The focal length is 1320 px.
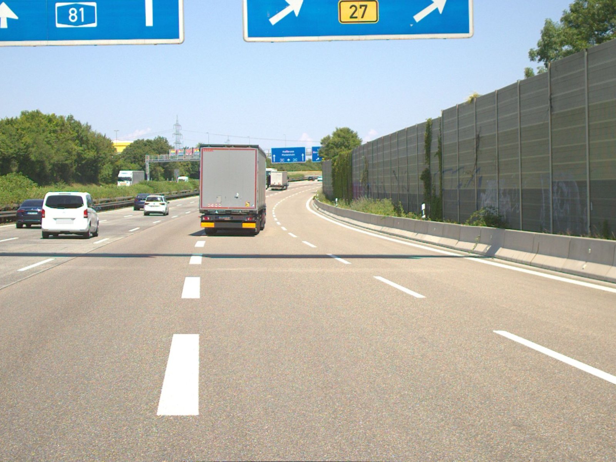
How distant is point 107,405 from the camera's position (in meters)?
9.95

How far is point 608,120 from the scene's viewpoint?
115 ft

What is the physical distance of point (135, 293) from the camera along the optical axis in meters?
22.0

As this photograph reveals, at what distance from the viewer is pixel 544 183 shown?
42.4 m

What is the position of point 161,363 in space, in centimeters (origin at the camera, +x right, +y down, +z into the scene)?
(-140, 126, 1259)

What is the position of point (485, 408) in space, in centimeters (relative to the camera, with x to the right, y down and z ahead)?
(134, 133, 1000)

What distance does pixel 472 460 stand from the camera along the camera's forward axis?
26.4 ft

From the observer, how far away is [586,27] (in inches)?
2843

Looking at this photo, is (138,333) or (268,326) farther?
(268,326)

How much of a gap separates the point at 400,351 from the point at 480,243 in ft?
96.4

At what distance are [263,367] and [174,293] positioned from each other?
980 cm

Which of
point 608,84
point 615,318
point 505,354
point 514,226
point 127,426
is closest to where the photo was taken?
point 127,426

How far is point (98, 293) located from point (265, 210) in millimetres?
34849

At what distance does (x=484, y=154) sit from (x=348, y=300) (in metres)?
32.6

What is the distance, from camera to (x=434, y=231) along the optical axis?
5298 centimetres

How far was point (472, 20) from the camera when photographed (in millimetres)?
34497

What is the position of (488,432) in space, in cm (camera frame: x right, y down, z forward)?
(122, 136, 899)

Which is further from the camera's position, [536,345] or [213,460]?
[536,345]

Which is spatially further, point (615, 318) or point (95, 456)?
point (615, 318)

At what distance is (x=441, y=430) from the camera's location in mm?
9133

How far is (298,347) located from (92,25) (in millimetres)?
21613

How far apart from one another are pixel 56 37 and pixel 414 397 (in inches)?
999

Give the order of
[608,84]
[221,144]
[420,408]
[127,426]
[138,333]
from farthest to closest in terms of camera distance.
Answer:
[221,144]
[608,84]
[138,333]
[420,408]
[127,426]
